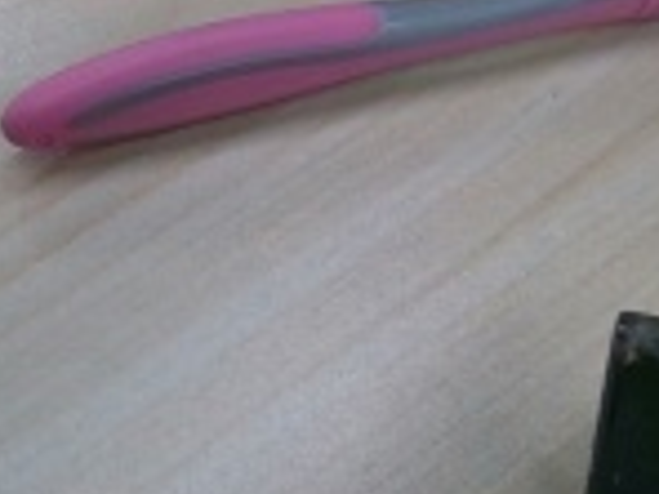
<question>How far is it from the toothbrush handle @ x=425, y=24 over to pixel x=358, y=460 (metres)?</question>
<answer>0.060 m</answer>
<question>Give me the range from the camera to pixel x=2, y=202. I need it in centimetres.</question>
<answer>12.0 cm</answer>
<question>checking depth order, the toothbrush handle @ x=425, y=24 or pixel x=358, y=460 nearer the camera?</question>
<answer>pixel x=358, y=460</answer>
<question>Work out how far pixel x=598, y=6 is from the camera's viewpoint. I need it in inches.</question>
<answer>5.8 in</answer>
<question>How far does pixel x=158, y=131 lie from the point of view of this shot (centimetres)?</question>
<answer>12.9 cm</answer>
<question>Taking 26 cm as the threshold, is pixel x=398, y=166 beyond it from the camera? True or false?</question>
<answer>false</answer>
